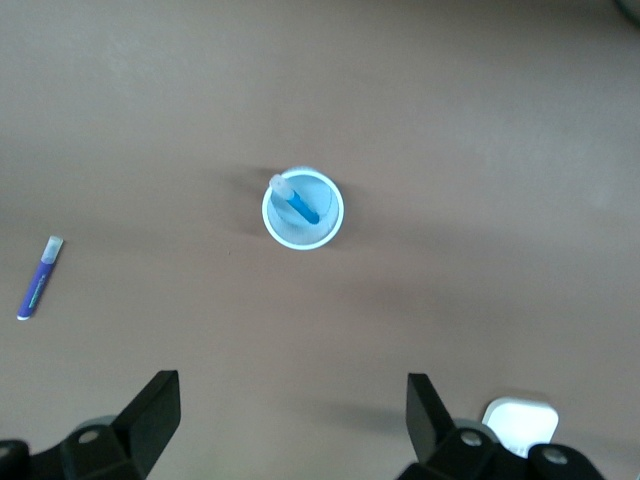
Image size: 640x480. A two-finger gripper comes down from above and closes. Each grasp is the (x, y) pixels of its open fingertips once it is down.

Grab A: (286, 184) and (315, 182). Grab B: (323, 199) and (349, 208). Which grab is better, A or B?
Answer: B

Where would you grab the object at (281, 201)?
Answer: [[258, 197], [305, 195]]

